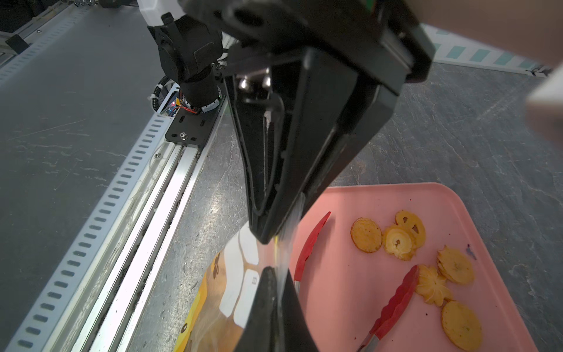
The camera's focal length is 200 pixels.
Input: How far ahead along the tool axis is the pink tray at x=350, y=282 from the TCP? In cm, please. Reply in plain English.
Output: Projected onto the approach axis, the distance from the fingertips to the pink tray comes to 10.0 cm.
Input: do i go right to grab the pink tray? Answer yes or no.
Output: yes
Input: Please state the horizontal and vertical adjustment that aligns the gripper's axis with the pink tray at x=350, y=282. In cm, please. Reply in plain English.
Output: To line the gripper up with the pink tray at x=350, y=282 in its own frame, it should move 9.1 cm right and 13.9 cm down.
